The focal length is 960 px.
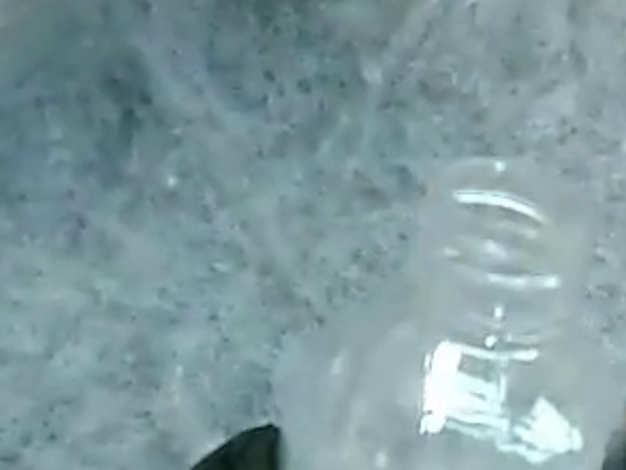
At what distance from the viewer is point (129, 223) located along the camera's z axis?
17.0cm

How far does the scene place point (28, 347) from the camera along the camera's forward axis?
17.1cm

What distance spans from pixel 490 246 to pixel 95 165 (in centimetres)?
6.8

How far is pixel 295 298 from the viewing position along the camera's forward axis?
0.17 metres

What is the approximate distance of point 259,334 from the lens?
0.566 feet

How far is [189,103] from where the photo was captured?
17.0 cm

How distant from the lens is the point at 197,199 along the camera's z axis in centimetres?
17.1

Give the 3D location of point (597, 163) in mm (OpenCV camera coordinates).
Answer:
(52, -13, 173)

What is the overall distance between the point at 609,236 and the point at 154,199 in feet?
0.27

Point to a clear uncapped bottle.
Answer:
[481,381]

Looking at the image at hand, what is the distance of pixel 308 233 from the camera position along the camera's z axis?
0.563 feet

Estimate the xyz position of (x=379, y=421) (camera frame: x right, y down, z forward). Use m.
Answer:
(0.010, 0.029, 0.148)

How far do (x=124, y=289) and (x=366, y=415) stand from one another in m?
0.05

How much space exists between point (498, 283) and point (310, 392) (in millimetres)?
40

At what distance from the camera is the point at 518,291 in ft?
0.51
